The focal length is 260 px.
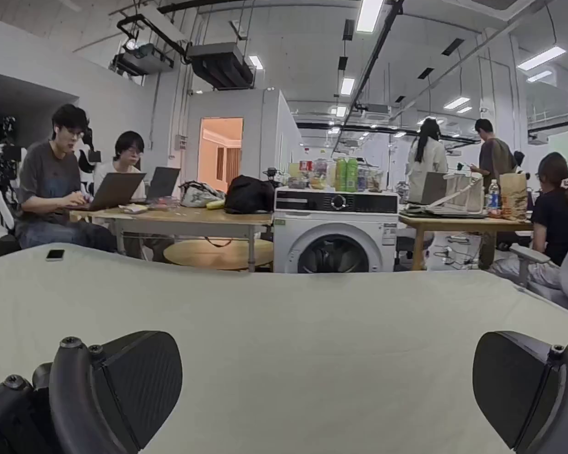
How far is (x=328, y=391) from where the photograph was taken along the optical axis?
34.7cm

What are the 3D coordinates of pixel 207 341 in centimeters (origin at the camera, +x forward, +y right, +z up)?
(47.8, -15.6, -22.6)

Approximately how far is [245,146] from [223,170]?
3.235 feet

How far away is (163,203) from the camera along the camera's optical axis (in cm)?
124.7

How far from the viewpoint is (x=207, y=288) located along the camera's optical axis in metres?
0.755

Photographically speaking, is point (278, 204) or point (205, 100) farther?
point (205, 100)

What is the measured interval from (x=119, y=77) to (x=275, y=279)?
5925 mm

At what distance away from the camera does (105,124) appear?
4.227 meters

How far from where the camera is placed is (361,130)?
7.260 metres

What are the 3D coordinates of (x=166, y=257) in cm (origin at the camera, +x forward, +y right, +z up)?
(146.8, -70.4, -18.4)

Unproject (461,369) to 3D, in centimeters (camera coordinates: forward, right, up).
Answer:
(33.9, 29.5, -26.0)

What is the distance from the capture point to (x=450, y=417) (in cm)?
24.8

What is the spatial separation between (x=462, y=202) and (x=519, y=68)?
4798 millimetres

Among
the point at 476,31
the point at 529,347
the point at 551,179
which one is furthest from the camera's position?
the point at 476,31

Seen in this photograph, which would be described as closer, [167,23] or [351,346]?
[351,346]

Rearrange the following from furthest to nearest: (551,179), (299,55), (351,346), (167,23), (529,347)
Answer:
1. (299,55)
2. (167,23)
3. (551,179)
4. (351,346)
5. (529,347)

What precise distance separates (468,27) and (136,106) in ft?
27.117

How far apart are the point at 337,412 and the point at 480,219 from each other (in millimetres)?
1248

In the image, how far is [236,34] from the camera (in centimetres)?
558.5

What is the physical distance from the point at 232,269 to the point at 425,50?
8084 millimetres

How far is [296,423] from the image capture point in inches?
11.36

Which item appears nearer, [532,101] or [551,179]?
[551,179]

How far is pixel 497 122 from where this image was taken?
4348 millimetres
